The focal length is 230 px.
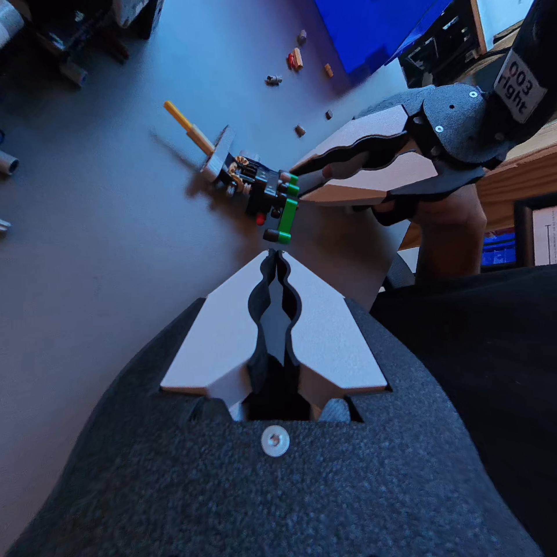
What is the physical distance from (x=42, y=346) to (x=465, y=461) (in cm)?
14.6

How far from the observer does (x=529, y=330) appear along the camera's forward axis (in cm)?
19.0

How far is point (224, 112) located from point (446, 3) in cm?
42.5

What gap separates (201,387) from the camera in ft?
0.209

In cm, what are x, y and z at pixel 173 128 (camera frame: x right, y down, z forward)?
(-6.4, -9.2, 14.3)

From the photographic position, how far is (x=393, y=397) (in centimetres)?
6.2

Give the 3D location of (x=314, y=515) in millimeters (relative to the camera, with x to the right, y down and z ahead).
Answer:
(6, 41, 40)

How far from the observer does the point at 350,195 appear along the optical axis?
17.7cm

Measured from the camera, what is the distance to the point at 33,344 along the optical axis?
0.311ft

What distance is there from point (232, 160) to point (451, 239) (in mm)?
276

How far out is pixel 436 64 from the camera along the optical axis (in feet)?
7.941

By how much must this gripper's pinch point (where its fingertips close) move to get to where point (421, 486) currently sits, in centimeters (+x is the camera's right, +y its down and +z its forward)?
(2.7, 5.3, -10.9)

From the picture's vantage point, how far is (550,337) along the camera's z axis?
17.8cm

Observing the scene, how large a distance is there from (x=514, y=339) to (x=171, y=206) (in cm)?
27.7

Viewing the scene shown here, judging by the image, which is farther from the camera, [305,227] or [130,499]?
[305,227]

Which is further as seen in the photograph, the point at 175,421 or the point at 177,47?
the point at 177,47

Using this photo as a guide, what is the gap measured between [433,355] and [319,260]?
0.141m

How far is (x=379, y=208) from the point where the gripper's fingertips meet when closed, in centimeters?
12.4

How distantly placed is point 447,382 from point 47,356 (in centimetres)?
26.5

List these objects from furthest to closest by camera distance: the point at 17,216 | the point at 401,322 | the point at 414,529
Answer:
the point at 401,322 → the point at 17,216 → the point at 414,529

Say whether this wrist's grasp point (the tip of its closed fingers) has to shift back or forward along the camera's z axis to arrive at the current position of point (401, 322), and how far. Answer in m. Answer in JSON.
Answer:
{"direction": "forward", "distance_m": 0.114}

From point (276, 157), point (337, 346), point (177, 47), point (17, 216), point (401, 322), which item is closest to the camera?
point (337, 346)

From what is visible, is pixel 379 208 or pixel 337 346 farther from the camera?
pixel 379 208

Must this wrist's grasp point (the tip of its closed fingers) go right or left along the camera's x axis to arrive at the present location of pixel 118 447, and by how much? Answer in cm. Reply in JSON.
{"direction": "left", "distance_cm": 3.5}

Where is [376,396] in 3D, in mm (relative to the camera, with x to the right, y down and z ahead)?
(26, 32, 62)

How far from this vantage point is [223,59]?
6.84 inches

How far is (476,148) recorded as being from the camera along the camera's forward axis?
0.558 feet
